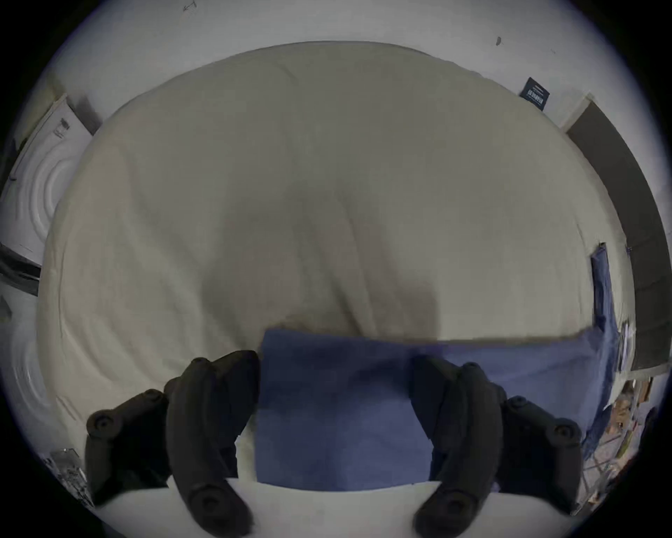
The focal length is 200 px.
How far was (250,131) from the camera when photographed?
14.5 centimetres

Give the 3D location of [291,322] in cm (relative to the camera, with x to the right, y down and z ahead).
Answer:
(-2.4, 2.9, 10.3)

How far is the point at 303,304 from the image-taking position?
0.348ft

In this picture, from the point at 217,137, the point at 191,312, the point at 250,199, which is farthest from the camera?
the point at 217,137

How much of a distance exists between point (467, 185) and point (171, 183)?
0.262 meters

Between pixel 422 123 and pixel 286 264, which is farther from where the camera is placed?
pixel 422 123

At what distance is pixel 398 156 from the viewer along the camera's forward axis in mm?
139

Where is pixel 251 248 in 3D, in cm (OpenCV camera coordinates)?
(-5.2, -1.3, 11.3)

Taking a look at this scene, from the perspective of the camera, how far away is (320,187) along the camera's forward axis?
4.99 inches

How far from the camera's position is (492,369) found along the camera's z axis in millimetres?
95

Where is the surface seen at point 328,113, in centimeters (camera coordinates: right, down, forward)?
(-0.8, -15.1, 15.4)

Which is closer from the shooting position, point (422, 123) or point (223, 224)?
point (223, 224)

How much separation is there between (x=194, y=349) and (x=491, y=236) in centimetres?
22.4

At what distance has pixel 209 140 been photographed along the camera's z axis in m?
0.142

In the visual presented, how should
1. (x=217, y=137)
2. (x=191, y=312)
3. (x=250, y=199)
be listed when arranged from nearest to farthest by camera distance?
(x=191, y=312)
(x=250, y=199)
(x=217, y=137)

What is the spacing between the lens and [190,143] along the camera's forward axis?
0.142m

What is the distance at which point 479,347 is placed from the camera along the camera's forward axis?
10.7cm

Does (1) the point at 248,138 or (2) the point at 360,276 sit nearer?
(2) the point at 360,276

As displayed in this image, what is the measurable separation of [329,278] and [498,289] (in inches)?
4.80

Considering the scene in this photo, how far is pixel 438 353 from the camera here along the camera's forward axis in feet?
0.336

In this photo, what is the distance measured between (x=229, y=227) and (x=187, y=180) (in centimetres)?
7.7

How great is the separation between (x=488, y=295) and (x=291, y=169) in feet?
0.544

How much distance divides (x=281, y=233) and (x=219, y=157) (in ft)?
0.338
